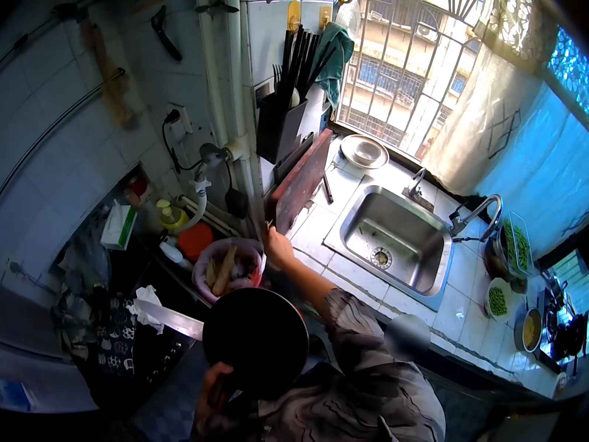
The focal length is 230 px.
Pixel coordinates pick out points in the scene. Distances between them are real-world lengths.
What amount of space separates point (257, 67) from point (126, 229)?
0.594 m

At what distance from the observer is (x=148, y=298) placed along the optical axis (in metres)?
0.500

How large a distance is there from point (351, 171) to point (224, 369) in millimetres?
880

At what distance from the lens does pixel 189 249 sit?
2.329 feet

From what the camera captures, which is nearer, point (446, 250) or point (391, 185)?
point (446, 250)

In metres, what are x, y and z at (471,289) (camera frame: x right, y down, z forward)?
(0.745, 0.276, 0.704)

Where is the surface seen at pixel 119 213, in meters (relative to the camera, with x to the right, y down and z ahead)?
(-0.538, -0.026, 0.549)

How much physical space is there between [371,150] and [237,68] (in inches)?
31.53

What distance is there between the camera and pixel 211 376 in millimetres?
313

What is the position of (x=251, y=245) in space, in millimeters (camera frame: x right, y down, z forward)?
(-144, 82, 749)

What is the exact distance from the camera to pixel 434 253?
2.866 ft

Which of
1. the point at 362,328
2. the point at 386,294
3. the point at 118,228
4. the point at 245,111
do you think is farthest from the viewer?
the point at 386,294

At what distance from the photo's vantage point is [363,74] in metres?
6.948

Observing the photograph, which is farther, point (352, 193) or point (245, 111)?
point (352, 193)

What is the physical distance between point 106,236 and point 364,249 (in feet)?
3.403

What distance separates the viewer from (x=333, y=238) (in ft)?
2.595

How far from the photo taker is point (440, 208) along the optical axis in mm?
901

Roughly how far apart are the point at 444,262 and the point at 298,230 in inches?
24.35

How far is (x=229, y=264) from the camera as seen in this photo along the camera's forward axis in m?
0.724

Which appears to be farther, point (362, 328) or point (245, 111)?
point (245, 111)

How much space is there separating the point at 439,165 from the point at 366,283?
2.152 ft

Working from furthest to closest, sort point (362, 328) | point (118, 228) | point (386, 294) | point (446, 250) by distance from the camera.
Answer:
1. point (446, 250)
2. point (386, 294)
3. point (118, 228)
4. point (362, 328)

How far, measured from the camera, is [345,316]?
36.6 cm
